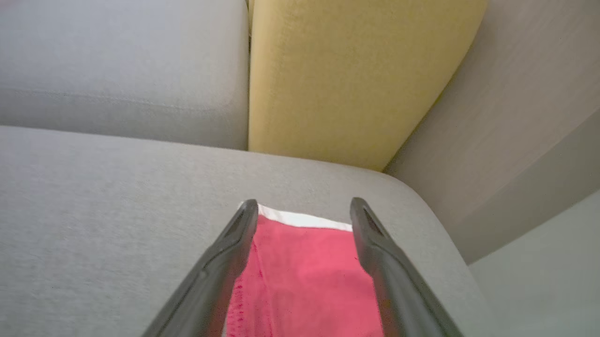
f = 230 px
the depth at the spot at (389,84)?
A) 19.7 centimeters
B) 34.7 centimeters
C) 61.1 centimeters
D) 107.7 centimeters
B)
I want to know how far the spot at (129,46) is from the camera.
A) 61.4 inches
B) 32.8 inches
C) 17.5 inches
C)
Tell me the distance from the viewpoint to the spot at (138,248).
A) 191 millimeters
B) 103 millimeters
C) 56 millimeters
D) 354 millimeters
A)
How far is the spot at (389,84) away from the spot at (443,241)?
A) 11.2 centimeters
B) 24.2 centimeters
B)
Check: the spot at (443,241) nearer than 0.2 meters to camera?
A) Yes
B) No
B)
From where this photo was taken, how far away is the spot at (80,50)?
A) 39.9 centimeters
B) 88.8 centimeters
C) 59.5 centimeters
A)
